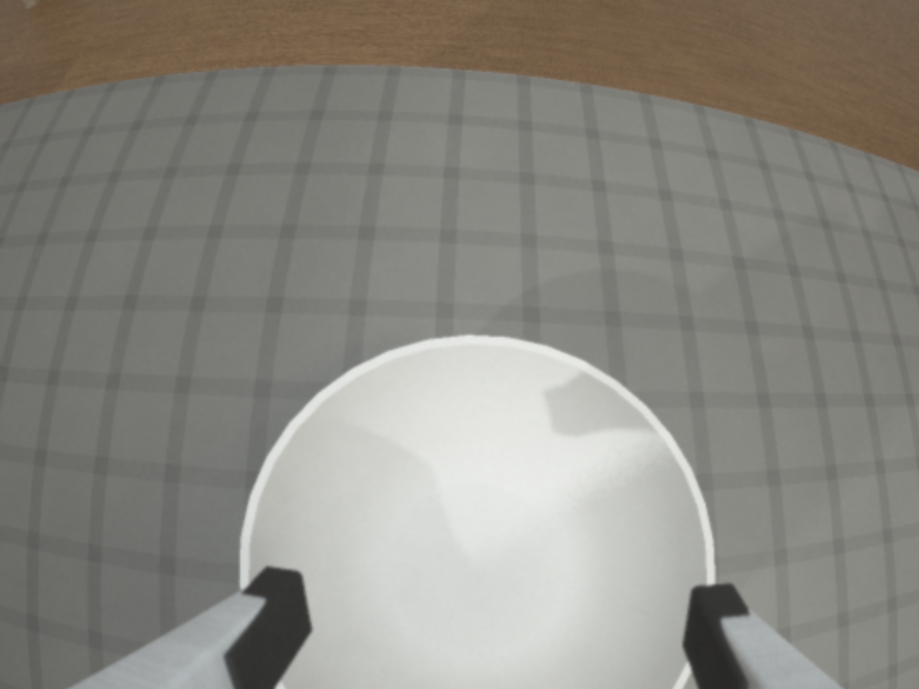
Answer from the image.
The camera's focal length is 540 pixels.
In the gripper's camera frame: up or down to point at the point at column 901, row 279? up
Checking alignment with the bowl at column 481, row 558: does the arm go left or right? left
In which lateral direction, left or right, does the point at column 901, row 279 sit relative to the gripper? right
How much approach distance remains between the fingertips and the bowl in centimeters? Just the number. 7.7
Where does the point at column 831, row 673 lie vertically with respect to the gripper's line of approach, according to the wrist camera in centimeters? 10.2 down
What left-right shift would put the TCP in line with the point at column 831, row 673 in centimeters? 15.0 right
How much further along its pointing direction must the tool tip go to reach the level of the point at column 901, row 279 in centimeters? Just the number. 19.9
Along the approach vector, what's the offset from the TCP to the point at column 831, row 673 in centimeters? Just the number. 8.0
